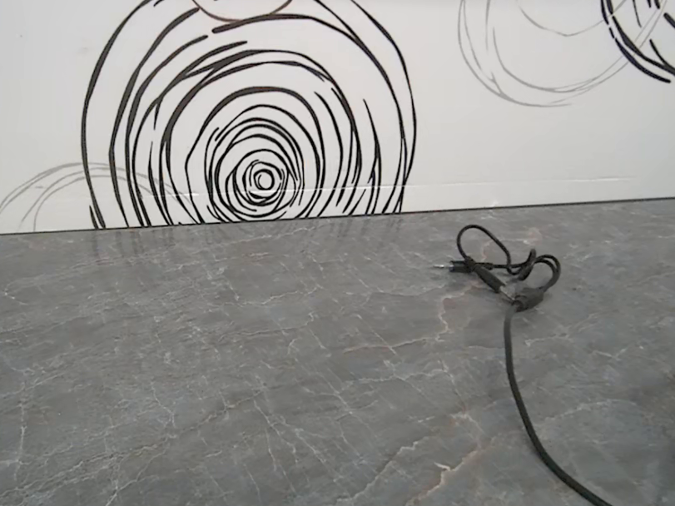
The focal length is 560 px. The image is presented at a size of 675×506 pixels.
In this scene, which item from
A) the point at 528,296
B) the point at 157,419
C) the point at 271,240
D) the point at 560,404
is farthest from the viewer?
the point at 271,240

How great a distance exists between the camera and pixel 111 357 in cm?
32.0

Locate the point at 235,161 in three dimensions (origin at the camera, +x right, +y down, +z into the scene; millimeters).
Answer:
(-98, -79, 516)

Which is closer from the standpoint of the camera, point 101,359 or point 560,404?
point 101,359

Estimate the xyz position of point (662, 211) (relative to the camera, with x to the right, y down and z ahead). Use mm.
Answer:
(304, -35, 604)

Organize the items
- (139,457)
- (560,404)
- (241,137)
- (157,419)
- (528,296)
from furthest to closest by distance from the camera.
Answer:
(241,137) > (528,296) > (560,404) > (157,419) > (139,457)

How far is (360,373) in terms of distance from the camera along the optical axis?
0.342 m

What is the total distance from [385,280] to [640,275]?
0.204 meters

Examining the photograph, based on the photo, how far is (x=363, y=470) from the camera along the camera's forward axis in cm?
28.2

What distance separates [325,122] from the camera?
53.1 cm

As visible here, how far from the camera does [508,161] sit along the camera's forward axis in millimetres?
606

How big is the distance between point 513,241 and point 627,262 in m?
0.087

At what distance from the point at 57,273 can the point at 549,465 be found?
33.5cm

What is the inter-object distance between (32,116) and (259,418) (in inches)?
12.73

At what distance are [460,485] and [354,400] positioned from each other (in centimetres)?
6.8

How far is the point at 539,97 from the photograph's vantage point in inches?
23.18

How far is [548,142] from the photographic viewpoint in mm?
612

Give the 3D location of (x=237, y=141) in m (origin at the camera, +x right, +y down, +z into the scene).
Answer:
(-0.095, -0.095, 0.510)

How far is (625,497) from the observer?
0.969ft

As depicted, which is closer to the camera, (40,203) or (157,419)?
(157,419)

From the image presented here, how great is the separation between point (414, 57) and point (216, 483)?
15.87 inches

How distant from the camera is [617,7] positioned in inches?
22.61
